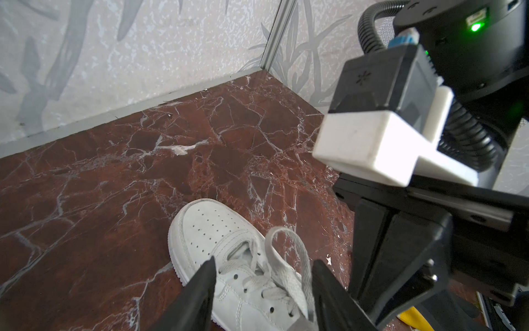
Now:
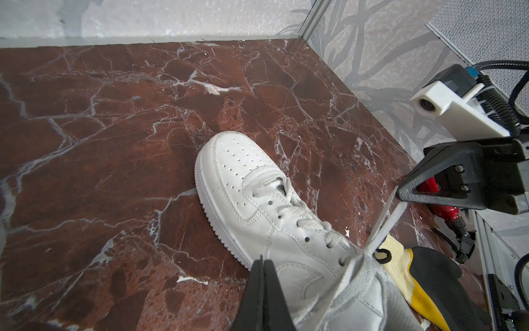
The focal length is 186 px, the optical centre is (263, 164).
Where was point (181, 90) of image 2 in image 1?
[148, 161]
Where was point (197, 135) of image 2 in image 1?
[169, 203]
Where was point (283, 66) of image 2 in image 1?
[248, 104]
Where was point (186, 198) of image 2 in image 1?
[164, 275]
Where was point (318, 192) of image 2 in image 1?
[296, 226]
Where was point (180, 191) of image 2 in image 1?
[156, 270]
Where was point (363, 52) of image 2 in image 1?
[321, 72]
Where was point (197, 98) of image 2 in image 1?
[165, 164]
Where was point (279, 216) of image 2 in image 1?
[245, 289]
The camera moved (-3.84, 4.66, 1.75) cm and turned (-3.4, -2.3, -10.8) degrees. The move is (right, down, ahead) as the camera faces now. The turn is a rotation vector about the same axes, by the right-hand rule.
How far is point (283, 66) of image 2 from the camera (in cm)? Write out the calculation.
Match in image 1: (248, 104)
Lens distortion: small, but non-square pixels can throw off triangulation
Depth by eye ≈ 44.1 cm
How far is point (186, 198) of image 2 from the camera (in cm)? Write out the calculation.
Match in image 1: (164, 275)
Lens distortion: small, but non-square pixels can throw off triangulation
Depth by eye ≈ 19.9 cm
